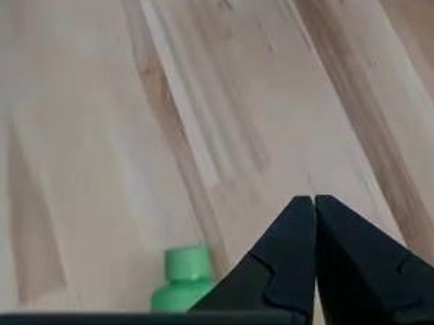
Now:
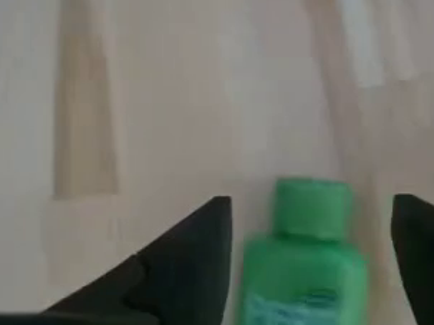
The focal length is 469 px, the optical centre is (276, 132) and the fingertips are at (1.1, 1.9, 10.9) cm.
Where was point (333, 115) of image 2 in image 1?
[193, 205]
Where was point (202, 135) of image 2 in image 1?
[115, 233]
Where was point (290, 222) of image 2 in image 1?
[175, 274]
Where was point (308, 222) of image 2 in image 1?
[186, 271]
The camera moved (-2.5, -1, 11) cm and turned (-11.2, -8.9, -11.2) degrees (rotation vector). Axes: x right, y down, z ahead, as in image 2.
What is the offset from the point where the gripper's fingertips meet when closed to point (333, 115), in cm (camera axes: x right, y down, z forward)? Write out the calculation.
Same point in image 1: (193, 205)
Lens distortion: small
Without the rotation = (193, 205) rotated by (11.2, 8.9, 11.2) degrees = (263, 103)
Parallax in x = 263 - 333 = -70 px
Pixels from centre = 263 - 276 = -13 px
Depth = (focal length * move right - pixels from centre * move ahead) / parallax = (469 * (-2.5) - (-13) * 11) / (-70) = (-1172.5 - (-143)) / (-70) = -1029.5 / (-70) = 14.7 cm
Right of the camera = (x - centre x) * depth / focal length = (333 - 276) * 14.7 / 469 = 1.8 cm
Down from the camera = (y - centre y) * depth / focal length = (115 - 132) * 14.7 / 469 = -0.5 cm
Offset = (right, down, depth) - fingertips = (1.8, -0.5, 14.7) - (1.1, 1.9, 10.9) = (0.7, -2.4, 3.8) cm
Between the fingers? no
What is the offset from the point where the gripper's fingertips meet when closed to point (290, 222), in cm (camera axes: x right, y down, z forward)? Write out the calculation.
Same point in image 1: (175, 274)
Lens distortion: small
Without the rotation = (175, 274) rotated by (11.2, 8.9, 11.2) degrees = (236, 163)
Parallax in y = 163 - 222 = -59 px
Pixels from centre = 163 - 132 = 31 px
Depth = (focal length * move down - pixels from centre * move ahead) / parallax = (469 * (-1) - 31 * 11) / (-59) = (-469 - 341) / (-59) = -810 / (-59) = 13.7 cm
Right of the camera = (x - centre x) * depth / focal length = (290 - 276) * 13.7 / 469 = 0.4 cm
Down from the camera = (y - centre y) * depth / focal length = (222 - 132) * 13.7 / 469 = 2.6 cm
Offset = (right, down, depth) - fingertips = (0.4, 2.6, 13.7) - (1.1, 1.9, 10.9) = (-0.7, 0.7, 2.8) cm
Between the fingers? no
